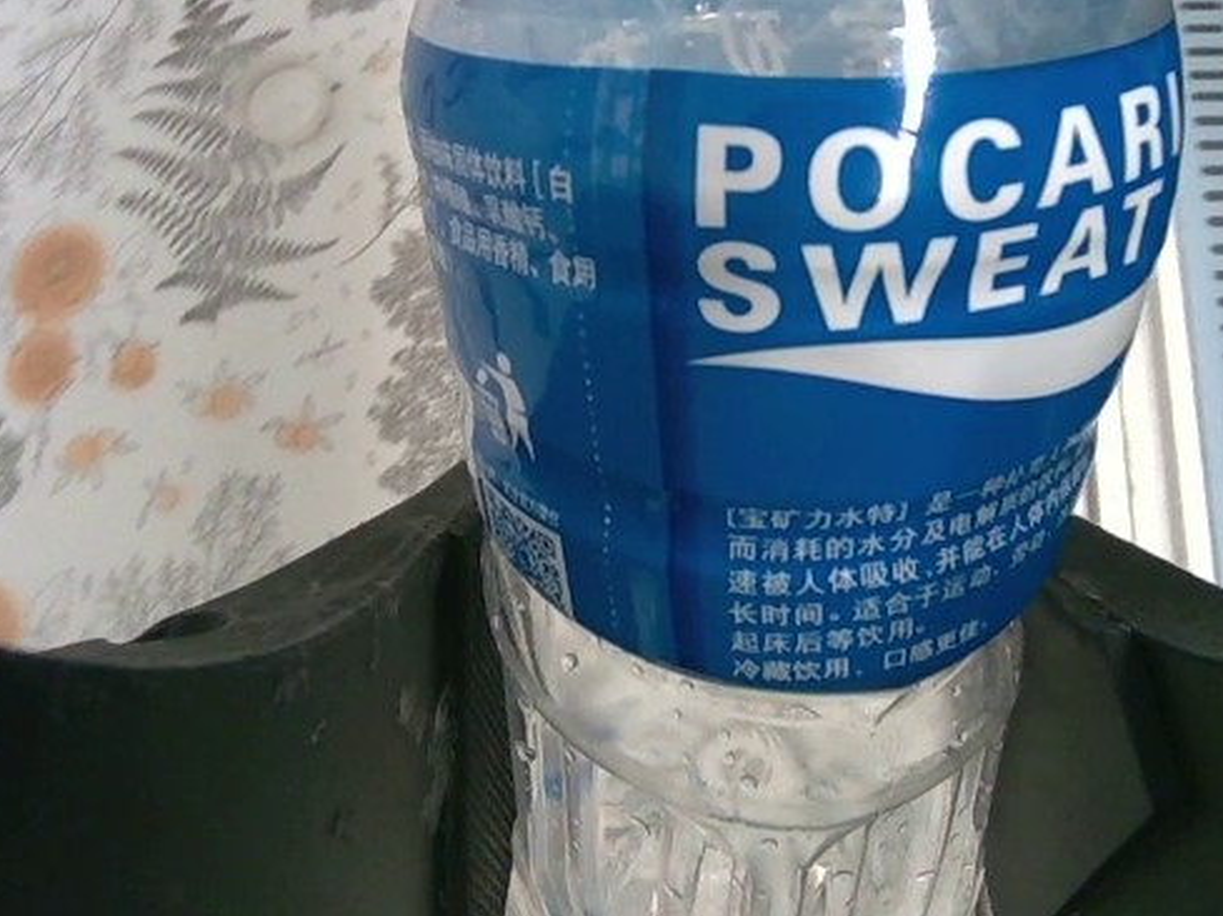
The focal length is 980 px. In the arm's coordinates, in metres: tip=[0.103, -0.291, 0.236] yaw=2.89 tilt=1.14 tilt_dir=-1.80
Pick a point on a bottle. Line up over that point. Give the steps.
Bottle: at (796, 93)
Where the gripper would land: (741, 443)
Offset right in the image ≈ 0.010 m
Offset up in the image ≈ 0.006 m
Image right, in the arm's axes = (cos(yaw), sin(yaw)) = (cos(2.89), sin(2.89)) = (-0.969, 0.249)
Image up, in the arm's axes = (-sin(yaw), cos(yaw)) = (-0.249, -0.969)
Move = offset right * image right + offset up * image up = 0.010 * (-0.969, 0.249) + 0.006 * (-0.249, -0.969) = (-0.011, -0.003) m
New position = tip + move = (0.103, -0.291) + (-0.011, -0.003) = (0.092, -0.294) m
Distance to move = sqrt((-0.011)^2 + (-0.003)^2) = 0.011 m
Lined up before the move (within 0.02 m)? 0.011 < 0.02, so yes
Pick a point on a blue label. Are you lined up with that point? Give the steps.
Blue label: at (789, 336)
Where the gripper would land: (741, 443)
Offset right in the image ≈ 0.009 m
Offset up in the image ≈ -0.007 m (as if seen from straight overhead; perspective puts the point's pixel above the landing spot)
Image right, in the arm's axes = (cos(yaw), sin(yaw)) = (cos(2.89), sin(2.89)) = (-0.969, 0.249)
Image up, in the arm's axes = (-sin(yaw), cos(yaw)) = (-0.249, -0.969)
Move = offset right * image right + offset up * image up = 0.009 * (-0.969, 0.249) + (-0.007) * (-0.249, -0.969) = (-0.007, 0.009) m
New position = tip + move = (0.103, -0.291) + (-0.007, 0.009) = (0.096, -0.282) m
Distance to move = sqrt((-0.007)^2 + 0.009^2) = 0.011 m
Lined up (within 0.02 m)? 0.011 < 0.02, so yes
